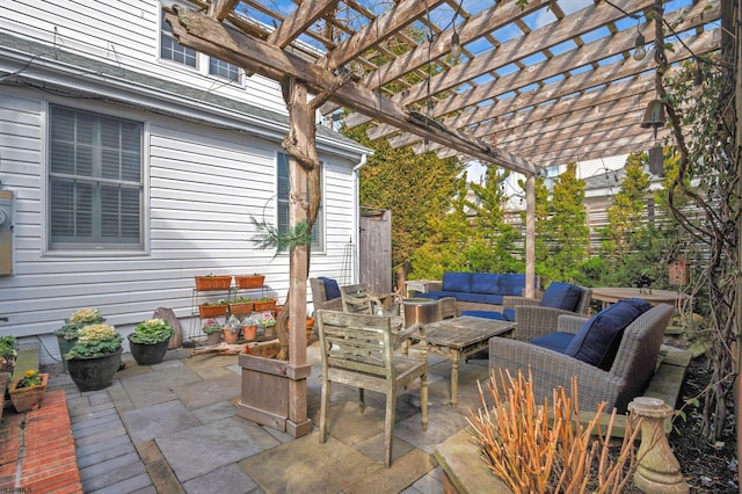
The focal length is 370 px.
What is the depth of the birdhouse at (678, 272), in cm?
466.2
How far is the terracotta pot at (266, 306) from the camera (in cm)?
580.1
